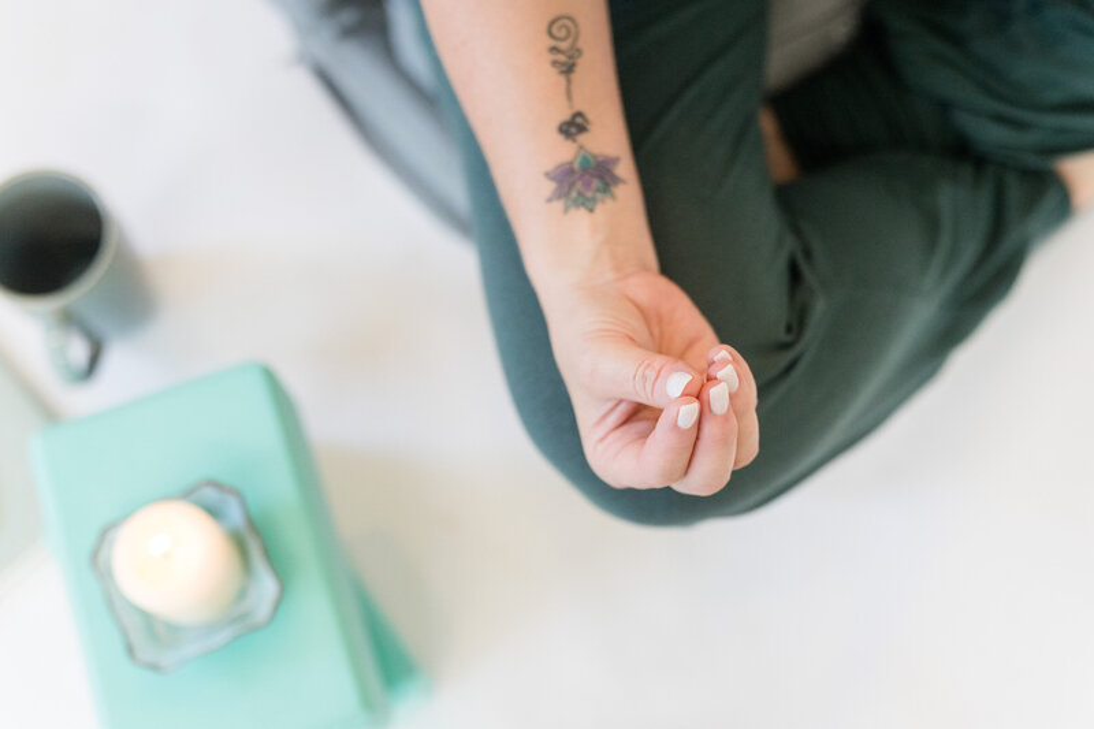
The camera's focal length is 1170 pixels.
I need the width of the candle holder base. Use a full sentence.
The candle holder base has a width of 9.6 centimetres.

The white pillar candle width? Use a full sentence.
Measured across, the white pillar candle comes to 7.0 centimetres.

